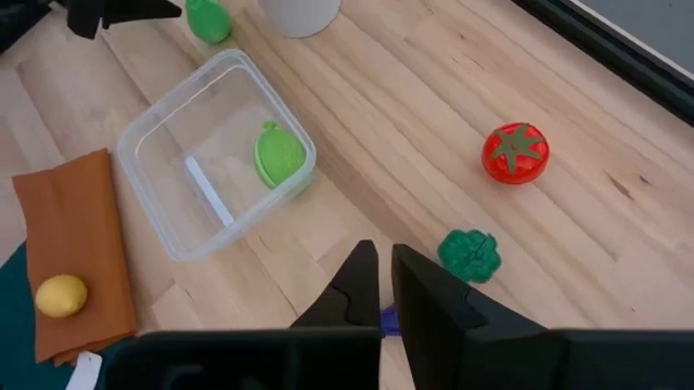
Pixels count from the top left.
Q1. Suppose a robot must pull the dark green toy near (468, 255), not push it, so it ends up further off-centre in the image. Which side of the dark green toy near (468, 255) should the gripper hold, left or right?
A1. Right

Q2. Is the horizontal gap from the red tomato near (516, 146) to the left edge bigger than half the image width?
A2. Yes

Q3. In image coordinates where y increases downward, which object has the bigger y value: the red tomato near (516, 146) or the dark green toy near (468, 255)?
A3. The dark green toy

